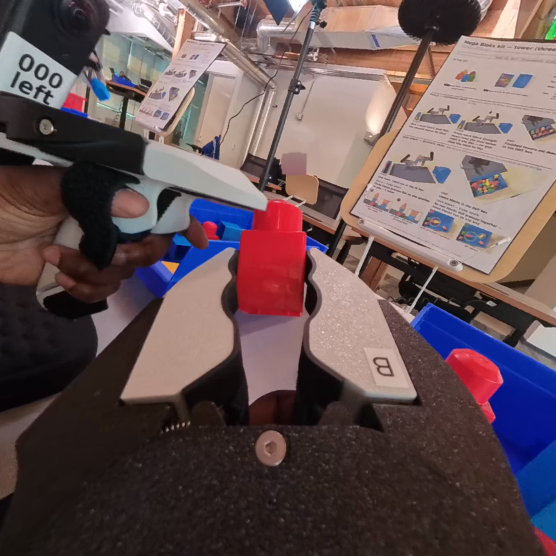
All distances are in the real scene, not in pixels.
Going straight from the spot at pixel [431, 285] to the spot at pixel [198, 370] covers 1.92 m.
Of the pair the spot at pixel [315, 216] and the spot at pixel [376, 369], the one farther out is the spot at pixel [315, 216].
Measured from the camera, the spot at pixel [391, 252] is 1.83 m away.
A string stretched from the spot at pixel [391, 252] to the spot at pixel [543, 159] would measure 1.43 m.
